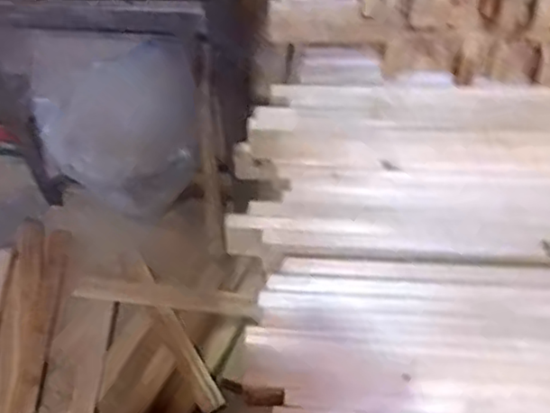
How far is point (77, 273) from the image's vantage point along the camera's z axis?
166.5cm

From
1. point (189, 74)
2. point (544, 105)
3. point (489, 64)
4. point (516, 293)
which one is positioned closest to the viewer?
point (516, 293)

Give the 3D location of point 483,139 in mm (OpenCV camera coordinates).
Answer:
(238, -77, 750)

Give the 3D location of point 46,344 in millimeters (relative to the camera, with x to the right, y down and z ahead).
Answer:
(-542, 326, 1580)

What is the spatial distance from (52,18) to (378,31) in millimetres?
799

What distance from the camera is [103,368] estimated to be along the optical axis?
1540mm

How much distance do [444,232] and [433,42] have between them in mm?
277

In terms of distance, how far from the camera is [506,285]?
25.60 inches

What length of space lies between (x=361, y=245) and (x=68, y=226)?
49.40 inches

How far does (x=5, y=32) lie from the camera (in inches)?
58.66

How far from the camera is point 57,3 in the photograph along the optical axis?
1303mm

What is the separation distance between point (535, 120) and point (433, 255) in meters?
0.20

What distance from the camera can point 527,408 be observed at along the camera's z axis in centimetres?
63.0

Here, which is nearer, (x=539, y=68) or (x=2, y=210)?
(x=539, y=68)

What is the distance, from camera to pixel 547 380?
631mm

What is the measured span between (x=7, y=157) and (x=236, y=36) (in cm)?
82.5

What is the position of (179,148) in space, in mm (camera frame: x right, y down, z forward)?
(-241, -149, 1663)

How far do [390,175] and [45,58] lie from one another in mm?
1007

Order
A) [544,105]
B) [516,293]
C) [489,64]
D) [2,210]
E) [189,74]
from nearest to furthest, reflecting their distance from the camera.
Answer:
[516,293] → [544,105] → [489,64] → [189,74] → [2,210]

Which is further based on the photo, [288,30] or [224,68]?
[224,68]

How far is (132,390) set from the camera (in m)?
1.49

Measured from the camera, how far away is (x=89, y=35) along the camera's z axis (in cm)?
139.8

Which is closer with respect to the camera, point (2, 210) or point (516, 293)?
point (516, 293)
